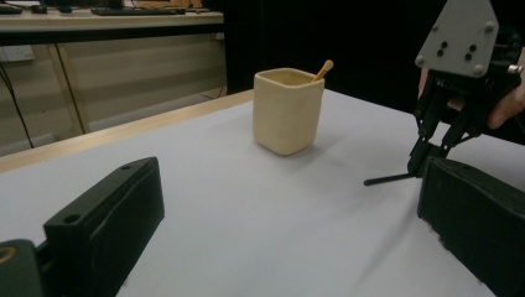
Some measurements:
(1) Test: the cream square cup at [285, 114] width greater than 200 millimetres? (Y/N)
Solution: N
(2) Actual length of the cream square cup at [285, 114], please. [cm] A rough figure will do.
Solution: 14 centimetres
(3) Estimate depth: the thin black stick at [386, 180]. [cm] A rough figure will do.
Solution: 37 centimetres
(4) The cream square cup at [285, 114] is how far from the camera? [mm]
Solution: 369 millimetres
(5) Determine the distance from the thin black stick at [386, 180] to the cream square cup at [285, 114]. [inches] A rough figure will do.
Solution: 7 inches
